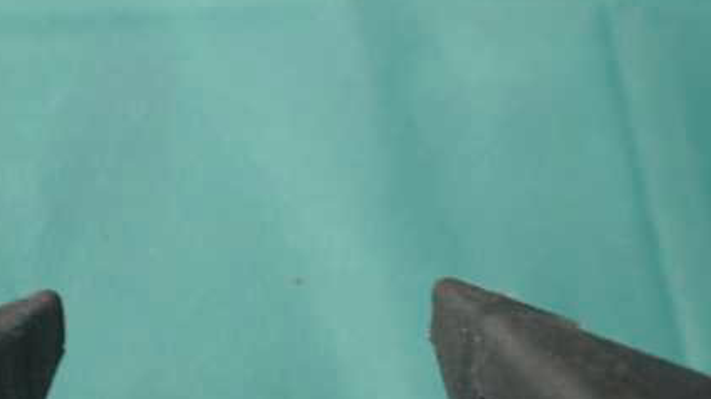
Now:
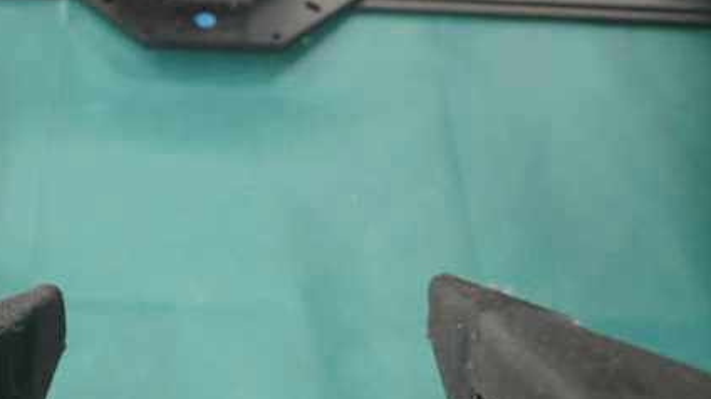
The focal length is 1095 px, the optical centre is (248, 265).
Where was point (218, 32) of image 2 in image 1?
out of view
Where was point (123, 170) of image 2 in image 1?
out of view
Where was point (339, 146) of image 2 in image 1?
out of view
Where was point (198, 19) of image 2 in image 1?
out of view
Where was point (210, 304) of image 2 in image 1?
out of view
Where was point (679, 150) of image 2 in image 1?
out of view
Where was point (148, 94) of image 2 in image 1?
out of view
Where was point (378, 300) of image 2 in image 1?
out of view
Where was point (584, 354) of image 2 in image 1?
on the gripper
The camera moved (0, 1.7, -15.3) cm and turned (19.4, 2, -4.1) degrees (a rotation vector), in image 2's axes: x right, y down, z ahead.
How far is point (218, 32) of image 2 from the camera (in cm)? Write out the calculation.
Match in image 1: out of view, so can't triangulate
Estimated depth ≈ 65.1 cm
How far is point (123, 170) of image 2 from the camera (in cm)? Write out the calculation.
Match in image 1: out of view, so can't triangulate
Estimated depth ≈ 59.9 cm
